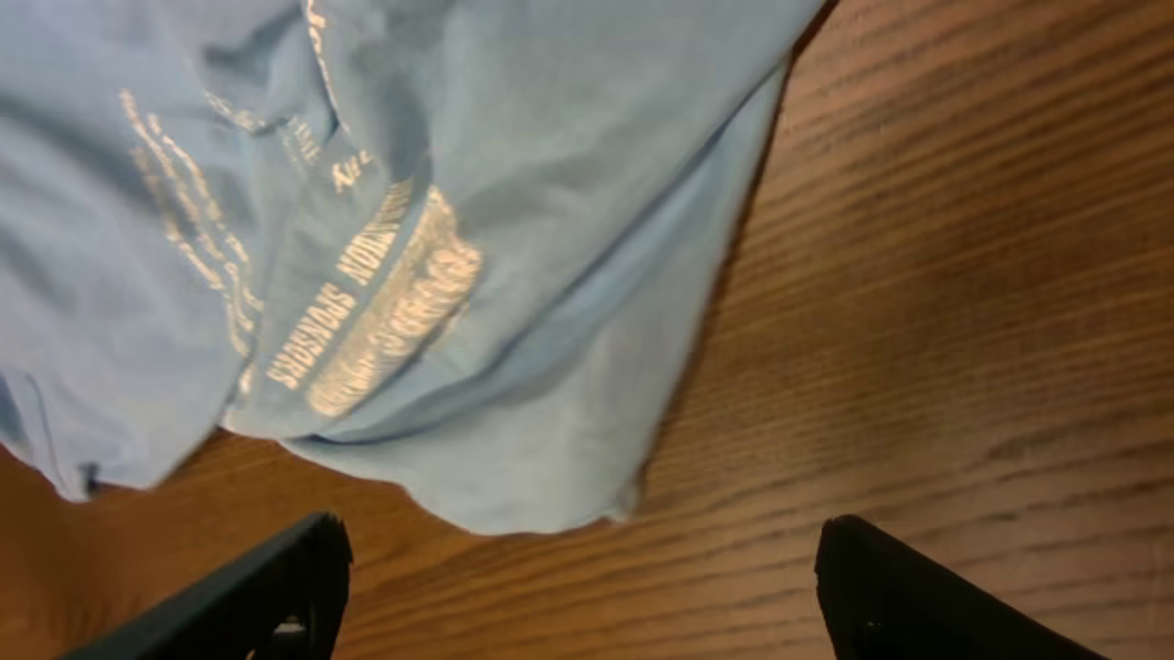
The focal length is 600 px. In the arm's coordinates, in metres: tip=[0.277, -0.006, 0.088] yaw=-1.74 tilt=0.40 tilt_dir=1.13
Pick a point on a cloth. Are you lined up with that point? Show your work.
Cloth: pixel (369, 208)
Going straight down, the gripper lands at: (704, 347)
Offset right in the picture ≈ -0.119 m
Offset up in the picture ≈ 0.037 m
Picture right, in the arm's axes = (cos(yaw), sin(yaw)) = (cos(-1.74), sin(-1.74)) = (-0.168, -0.986)
Picture up, in the arm's axes = (-sin(yaw), cos(yaw)) = (0.986, -0.168)
Move = offset right × picture right + offset up × picture up = -0.119 × (-0.168, -0.986) + 0.037 × (0.986, -0.168) = (0.056, 0.111) m
Target = tip + move = (0.277, -0.006) + (0.056, 0.111) = (0.333, 0.105) m
Length of the move = √(0.056² + 0.111²) = 0.124 m
Lined up (within 0.02 m)? 0.124 ≥ 0.02, so no
